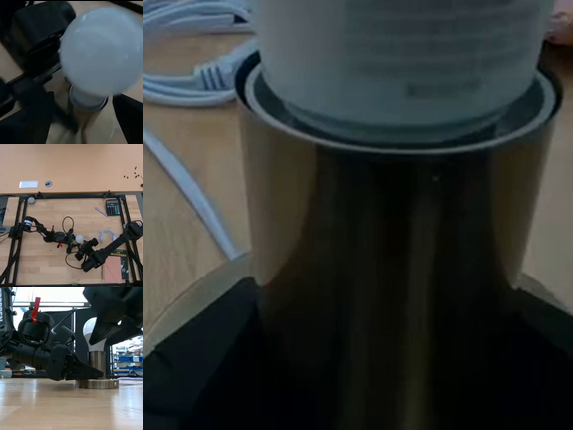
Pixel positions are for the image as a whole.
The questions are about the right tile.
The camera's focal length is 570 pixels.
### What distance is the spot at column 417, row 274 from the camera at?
6.7 centimeters

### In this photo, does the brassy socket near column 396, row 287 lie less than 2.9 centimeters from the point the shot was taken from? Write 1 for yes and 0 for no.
0

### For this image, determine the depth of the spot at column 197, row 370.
6.8 centimeters

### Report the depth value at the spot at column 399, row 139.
6.1 centimeters

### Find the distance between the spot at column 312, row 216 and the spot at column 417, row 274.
1.4 centimeters

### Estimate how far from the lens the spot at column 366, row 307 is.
7.1 centimeters

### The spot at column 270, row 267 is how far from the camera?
7.5 centimeters

